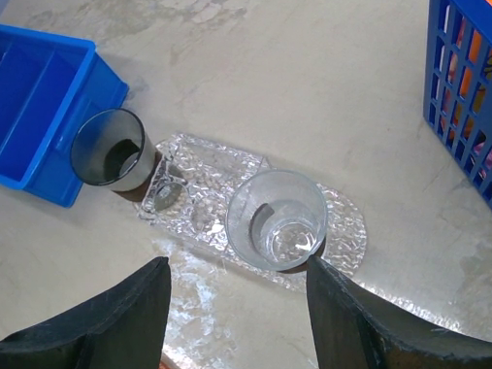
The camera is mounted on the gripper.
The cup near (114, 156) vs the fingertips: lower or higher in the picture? Higher
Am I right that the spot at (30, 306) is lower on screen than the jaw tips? Yes
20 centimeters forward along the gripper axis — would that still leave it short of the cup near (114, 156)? Yes
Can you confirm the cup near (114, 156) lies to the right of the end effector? No
